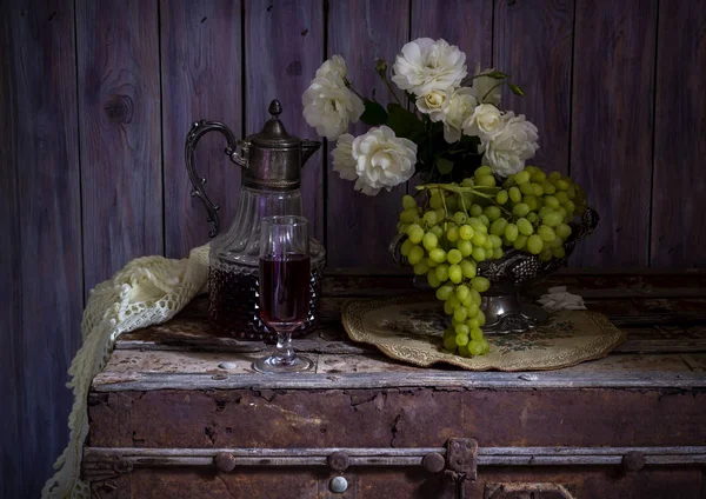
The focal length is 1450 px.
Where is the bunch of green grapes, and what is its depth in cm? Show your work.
Position in the image: (483, 237)
Endpoints: (431, 284), (558, 173)
Span in pixels = √((558 − 431)² + (284 − 173)²) = 169 px
Physical span ≈ 17.9 cm
Depth = focal length × physical span ÷ span in pixels = 1450 × 17.9 ÷ 169 = 153.6 cm
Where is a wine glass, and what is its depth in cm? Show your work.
Position in the image: (284, 288)
Endpoints: (282, 372), (285, 215)
Span in pixels = √((285 − 282)² + (372 − 215)²) = 157 px
Physical span ≈ 16.4 cm
Depth = focal length × physical span ÷ span in pixels = 1450 × 16.4 ÷ 157 = 151.5 cm
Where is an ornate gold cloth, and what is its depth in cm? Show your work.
Position in the image: (506, 350)
Endpoints: (344, 326), (617, 345)
Span in pixels = √((617 − 344)² + (345 − 326)²) = 274 px
Physical span ≈ 30.2 cm
Depth = focal length × physical span ÷ span in pixels = 1450 × 30.2 ÷ 274 = 159.8 cm
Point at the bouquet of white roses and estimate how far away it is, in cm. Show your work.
Position in the image: (420, 120)
Endpoints: (305, 113), (535, 127)
Span in pixels = √((535 − 305)² + (127 − 113)²) = 230 px
Physical span ≈ 25.1 cm
Depth = focal length × physical span ÷ span in pixels = 1450 × 25.1 ÷ 230 = 158.2 cm
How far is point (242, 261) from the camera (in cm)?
159.0
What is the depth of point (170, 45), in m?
1.876
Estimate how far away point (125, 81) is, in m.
1.882
